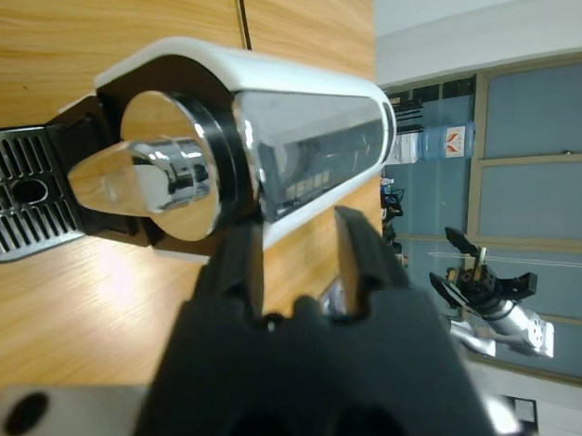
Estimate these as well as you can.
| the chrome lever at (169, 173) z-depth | 0.10 m |
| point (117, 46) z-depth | 0.26 m |
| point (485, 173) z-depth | 2.36 m |
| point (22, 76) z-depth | 0.21 m |
